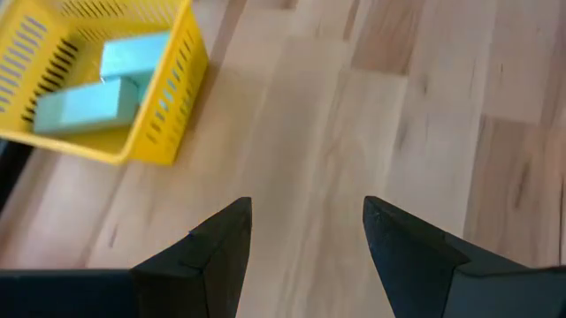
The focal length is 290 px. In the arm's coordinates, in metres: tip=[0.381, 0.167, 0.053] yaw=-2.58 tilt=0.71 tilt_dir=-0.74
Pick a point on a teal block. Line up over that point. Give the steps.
Teal block: pixel (87, 109)
Where the gripper would land: (327, 228)
Gap right in the picture ~ -0.162 m
Gap up in the picture ~ 0.084 m
Picture right, in the arm's axes = (cos(yaw), sin(yaw)) = (cos(-2.58), sin(-2.58)) = (-0.846, -0.533)
Picture up, in the arm's axes = (-sin(yaw), cos(yaw)) = (0.533, -0.846)
Move = gap right * picture right + gap up * picture up = -0.162 * (-0.846, -0.533) + 0.084 * (0.533, -0.846) = (0.182, 0.015) m
New position = tip + move = (0.381, 0.167) + (0.182, 0.015) = (0.563, 0.182) m
Length of the move = sqrt(0.182**2 + 0.015**2) = 0.183 m
Lined up before the move (within 0.02 m)? 0.183 >= 0.02, so no
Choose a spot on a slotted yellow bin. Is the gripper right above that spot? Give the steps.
Slotted yellow bin: pixel (56, 31)
Where the gripper would land: (327, 228)
Gap right in the picture ~ -0.206 m
Gap up in the picture ~ 0.159 m
Picture right, in the arm's axes = (cos(yaw), sin(yaw)) = (cos(-2.58), sin(-2.58)) = (-0.846, -0.533)
Picture up, in the arm's axes = (-sin(yaw), cos(yaw)) = (0.533, -0.846)
Move = gap right * picture right + gap up * picture up = -0.206 * (-0.846, -0.533) + 0.159 * (0.533, -0.846) = (0.259, -0.025) m
New position = tip + move = (0.381, 0.167) + (0.259, -0.025) = (0.640, 0.142) m
Length of the move = sqrt(0.259**2 + (-0.025)**2) = 0.260 m
Lined up (within 0.02 m)? 0.260 >= 0.02, so no
